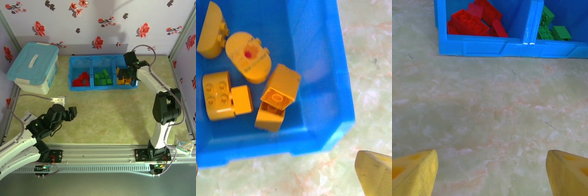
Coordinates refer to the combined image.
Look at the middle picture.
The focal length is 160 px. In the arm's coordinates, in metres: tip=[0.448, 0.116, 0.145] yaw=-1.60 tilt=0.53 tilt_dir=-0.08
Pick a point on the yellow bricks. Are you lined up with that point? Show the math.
Yellow bricks: at (218, 96)
Where the gripper would land: (272, 138)
Gap right in the image ≈ -0.066 m
Gap up in the image ≈ 0.051 m
Image right, in the arm's axes = (cos(yaw), sin(yaw)) = (cos(-1.60), sin(-1.60)) = (-0.029, -1.000)
Image up, in the arm's axes = (-sin(yaw), cos(yaw)) = (1.000, -0.029)
Move = gap right * image right + gap up * image up = -0.066 * (-0.029, -1.000) + 0.051 * (1.000, -0.029) = (0.053, 0.065) m
New position = tip + move = (0.448, 0.116) + (0.053, 0.065) = (0.501, 0.181) m
Length of the move = sqrt(0.053^2 + 0.065^2) = 0.084 m
Lined up (within 0.02 m)? 0.084 >= 0.02, so no
